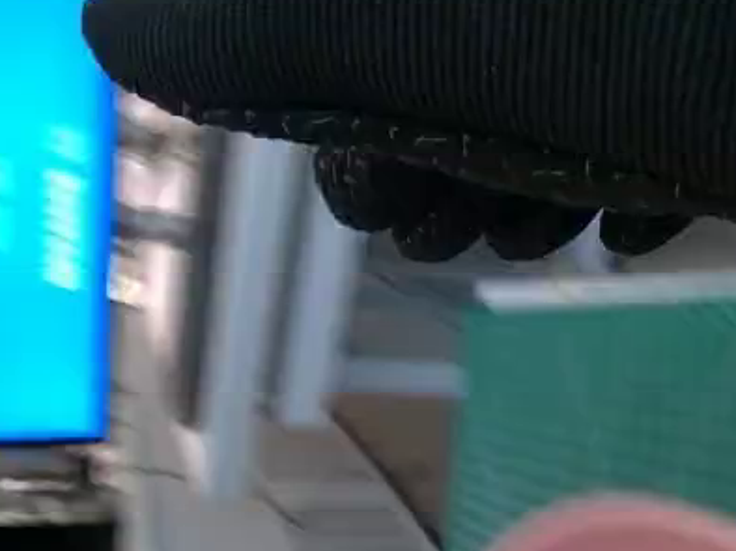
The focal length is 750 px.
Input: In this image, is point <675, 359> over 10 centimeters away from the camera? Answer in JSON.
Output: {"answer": true}
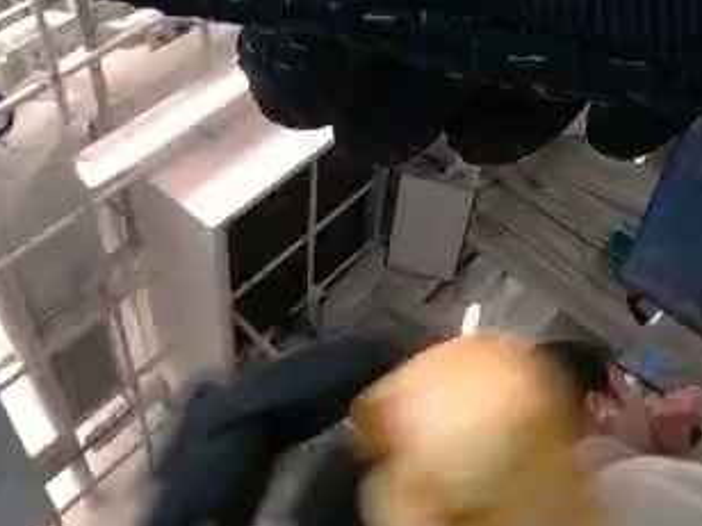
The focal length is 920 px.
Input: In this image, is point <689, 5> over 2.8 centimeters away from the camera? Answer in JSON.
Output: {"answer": true}
